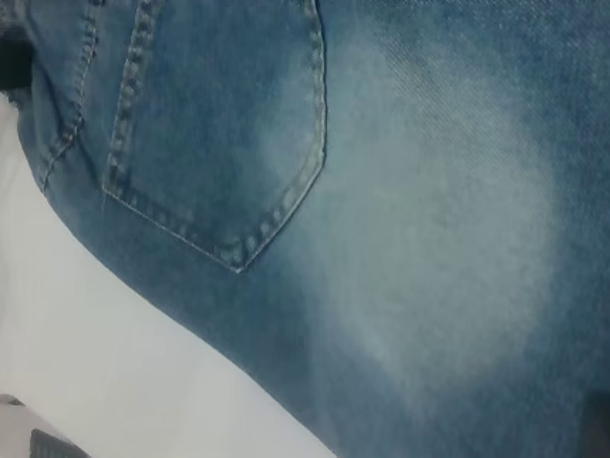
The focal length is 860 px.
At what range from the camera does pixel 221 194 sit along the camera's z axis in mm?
337

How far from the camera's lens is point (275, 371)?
1.026 ft

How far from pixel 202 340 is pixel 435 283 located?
15.6cm

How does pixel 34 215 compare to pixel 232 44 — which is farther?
pixel 34 215

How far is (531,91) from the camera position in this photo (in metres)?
0.199

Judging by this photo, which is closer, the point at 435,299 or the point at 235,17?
the point at 435,299

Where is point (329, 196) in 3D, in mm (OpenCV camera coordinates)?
(8, -11, 290)

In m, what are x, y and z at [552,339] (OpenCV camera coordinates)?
(0.055, 0.025, 0.192)

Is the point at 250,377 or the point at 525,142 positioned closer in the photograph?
the point at 525,142

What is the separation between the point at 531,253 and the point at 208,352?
0.186m

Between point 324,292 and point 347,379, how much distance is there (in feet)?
0.112

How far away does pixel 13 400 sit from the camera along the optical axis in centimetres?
47.3

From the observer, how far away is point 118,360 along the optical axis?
15.72 inches

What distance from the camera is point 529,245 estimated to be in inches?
7.84

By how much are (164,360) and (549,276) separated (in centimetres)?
22.0

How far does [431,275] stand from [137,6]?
20.8cm

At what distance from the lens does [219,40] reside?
1.108 feet

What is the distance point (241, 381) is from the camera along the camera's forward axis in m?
0.341

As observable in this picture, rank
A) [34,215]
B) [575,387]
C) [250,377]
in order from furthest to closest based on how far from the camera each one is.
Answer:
[34,215], [250,377], [575,387]

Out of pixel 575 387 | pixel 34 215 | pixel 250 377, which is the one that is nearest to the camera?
pixel 575 387

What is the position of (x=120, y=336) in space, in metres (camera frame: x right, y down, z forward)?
(-0.085, 0.049, 0.398)

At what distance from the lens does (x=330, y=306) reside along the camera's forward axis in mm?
286

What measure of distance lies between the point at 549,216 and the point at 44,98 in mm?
297
